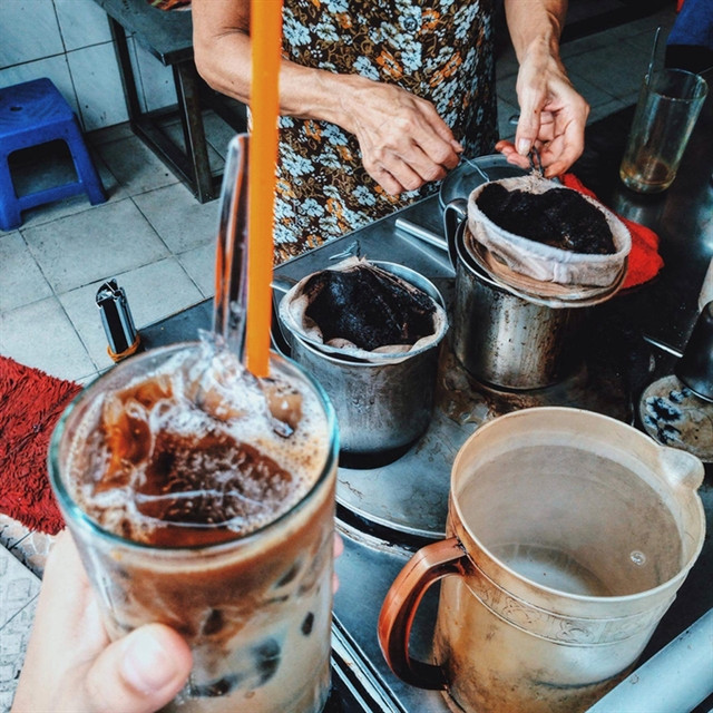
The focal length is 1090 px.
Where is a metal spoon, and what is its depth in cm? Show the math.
Pixel: (233, 250)
Edge pixels: (231, 350), (237, 134)
Size in pixels = √((237 - 231)² + (350 - 134)²) = 216 px
True size ≈ 8.1 cm
Depth = focal length × true size / size in pixels = 1090 × 8.1 / 216 = 40.9 cm
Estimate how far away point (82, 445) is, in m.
0.427
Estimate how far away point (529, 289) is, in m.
0.605
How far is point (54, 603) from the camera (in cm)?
49.2
